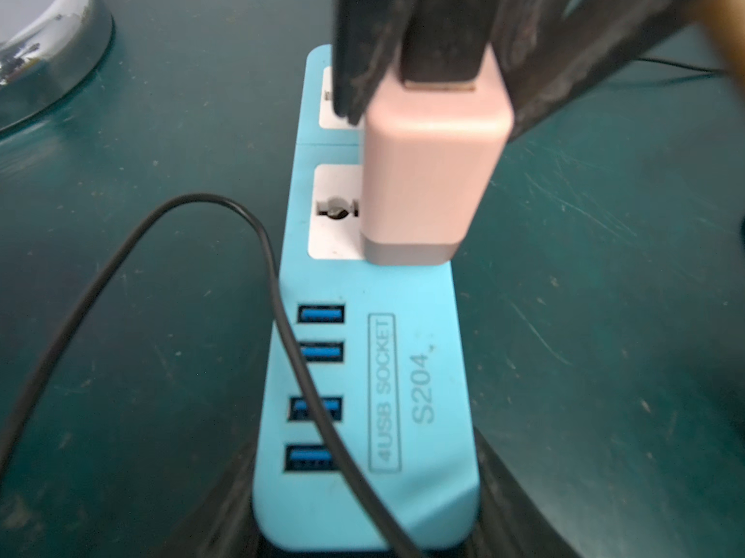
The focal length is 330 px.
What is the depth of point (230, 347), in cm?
10.4
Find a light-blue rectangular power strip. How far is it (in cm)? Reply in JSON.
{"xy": [389, 379], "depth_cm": 7.6}
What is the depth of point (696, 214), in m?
0.14
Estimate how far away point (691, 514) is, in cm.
9.1
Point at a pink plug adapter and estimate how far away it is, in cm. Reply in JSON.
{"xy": [437, 132], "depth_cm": 5.8}
